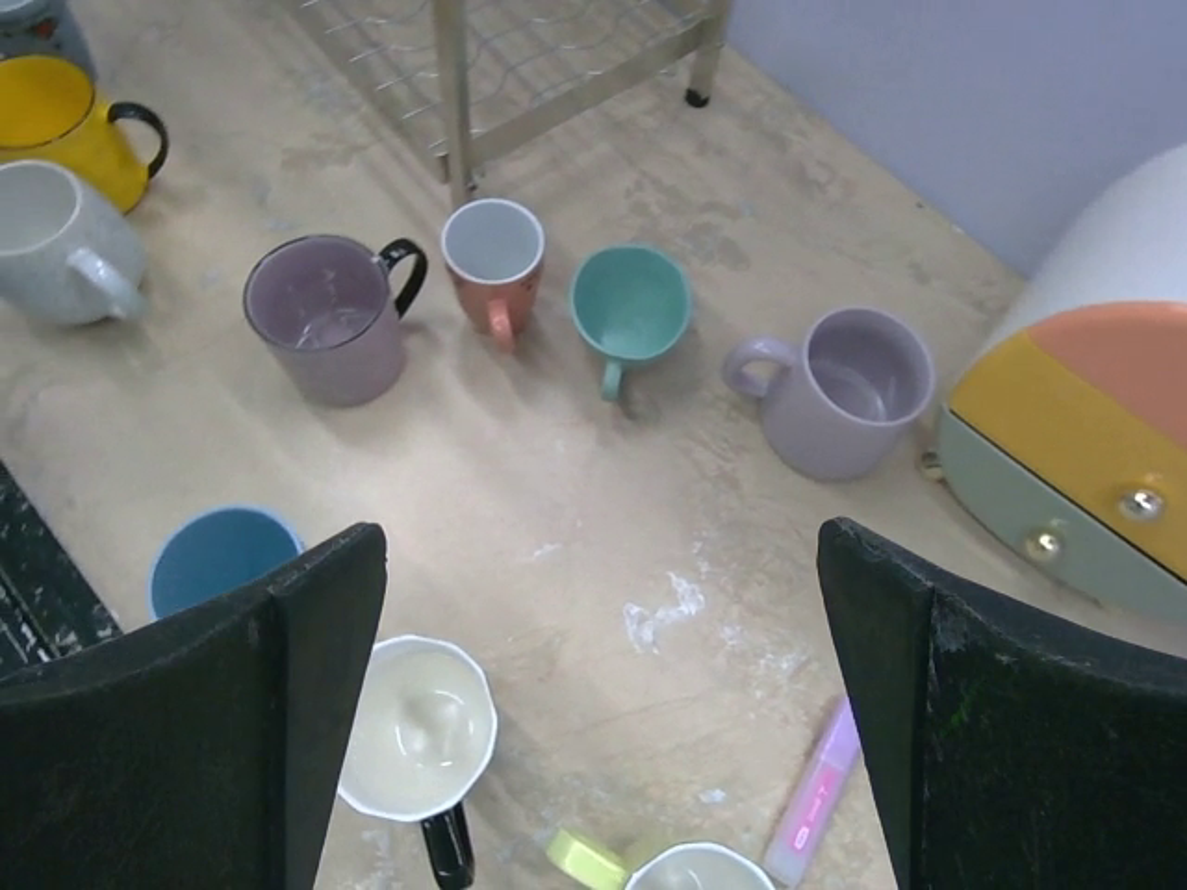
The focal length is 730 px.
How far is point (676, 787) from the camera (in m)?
0.449
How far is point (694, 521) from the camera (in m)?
0.517
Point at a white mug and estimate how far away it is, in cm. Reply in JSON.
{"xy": [71, 254], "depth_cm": 46.7}
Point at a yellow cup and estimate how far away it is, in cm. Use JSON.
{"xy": [56, 119], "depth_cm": 52.6}
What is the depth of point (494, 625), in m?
0.477
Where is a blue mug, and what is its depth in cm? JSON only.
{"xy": [229, 546], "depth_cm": 40.9}
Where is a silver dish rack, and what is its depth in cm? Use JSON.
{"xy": [442, 63], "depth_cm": 44.6}
